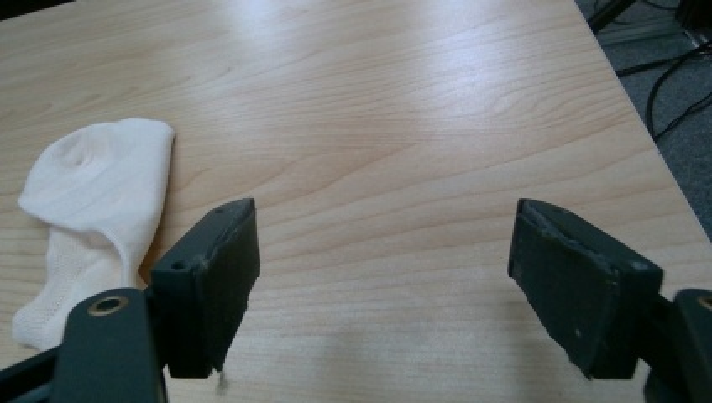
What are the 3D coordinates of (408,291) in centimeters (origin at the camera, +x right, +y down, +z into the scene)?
(1.8, 3.1, 12.6)

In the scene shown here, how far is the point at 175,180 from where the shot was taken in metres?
0.195

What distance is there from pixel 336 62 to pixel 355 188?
104mm

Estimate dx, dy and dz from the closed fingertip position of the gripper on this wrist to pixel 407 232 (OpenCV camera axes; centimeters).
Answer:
(1.1, 0.6, 2.8)

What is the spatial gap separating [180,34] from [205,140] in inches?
6.65

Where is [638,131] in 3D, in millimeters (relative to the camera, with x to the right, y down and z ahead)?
(110, -27, 141)

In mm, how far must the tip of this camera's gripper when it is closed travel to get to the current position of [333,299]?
38

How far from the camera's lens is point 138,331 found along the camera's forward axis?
5.7cm

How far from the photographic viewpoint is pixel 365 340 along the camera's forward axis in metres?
0.120

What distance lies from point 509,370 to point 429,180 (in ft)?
0.249

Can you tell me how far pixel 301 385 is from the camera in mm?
116

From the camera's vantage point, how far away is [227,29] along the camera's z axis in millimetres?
299

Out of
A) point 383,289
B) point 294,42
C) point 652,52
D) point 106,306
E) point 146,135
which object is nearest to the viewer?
point 106,306

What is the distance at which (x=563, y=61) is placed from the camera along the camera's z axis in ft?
0.575

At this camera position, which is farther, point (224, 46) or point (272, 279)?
point (224, 46)

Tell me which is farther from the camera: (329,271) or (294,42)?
(294,42)

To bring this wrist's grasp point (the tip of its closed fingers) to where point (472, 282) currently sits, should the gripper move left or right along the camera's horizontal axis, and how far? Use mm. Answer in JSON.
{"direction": "right", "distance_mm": 31}

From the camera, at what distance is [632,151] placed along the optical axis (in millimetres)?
136

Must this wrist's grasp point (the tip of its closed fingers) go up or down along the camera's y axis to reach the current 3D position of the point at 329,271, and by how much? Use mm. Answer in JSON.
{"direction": "down", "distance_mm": 20}

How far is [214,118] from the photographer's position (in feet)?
0.726

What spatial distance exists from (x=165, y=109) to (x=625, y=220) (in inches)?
10.17

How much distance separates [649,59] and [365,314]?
1.387m

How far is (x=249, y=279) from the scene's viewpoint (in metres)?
0.093

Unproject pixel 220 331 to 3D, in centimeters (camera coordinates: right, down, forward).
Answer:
(-2.8, 2.7, 7.5)

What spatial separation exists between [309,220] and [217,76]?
0.513ft

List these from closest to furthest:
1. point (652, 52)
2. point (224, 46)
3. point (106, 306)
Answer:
point (106, 306)
point (224, 46)
point (652, 52)

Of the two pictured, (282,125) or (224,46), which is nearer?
(282,125)
